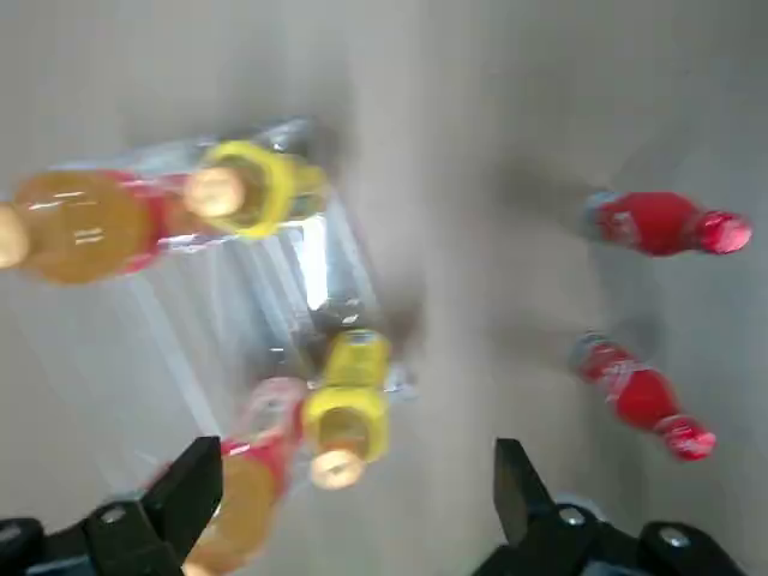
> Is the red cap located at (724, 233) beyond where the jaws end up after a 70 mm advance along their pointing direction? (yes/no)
yes
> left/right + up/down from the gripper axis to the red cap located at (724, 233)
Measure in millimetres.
225 mm right, then 72 mm up
